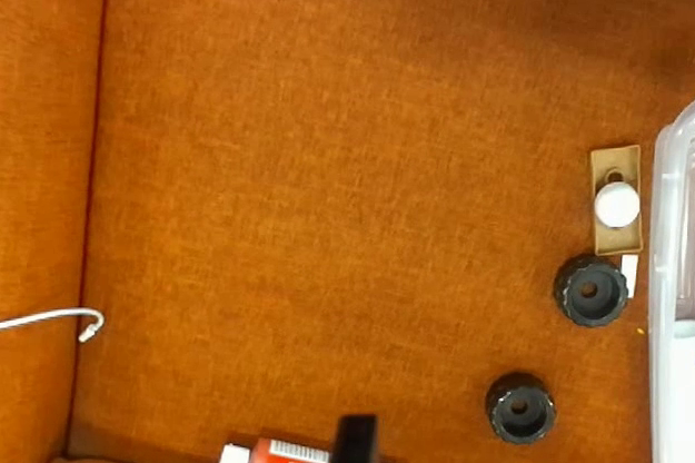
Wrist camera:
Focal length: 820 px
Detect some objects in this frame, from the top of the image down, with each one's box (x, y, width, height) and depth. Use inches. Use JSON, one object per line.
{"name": "brass plate with white knob", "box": [589, 145, 54, 111], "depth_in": 27.0}
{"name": "black round knob", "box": [554, 255, 74, 72], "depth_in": 28.1}
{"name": "black round knob", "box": [486, 372, 70, 73], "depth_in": 29.5}

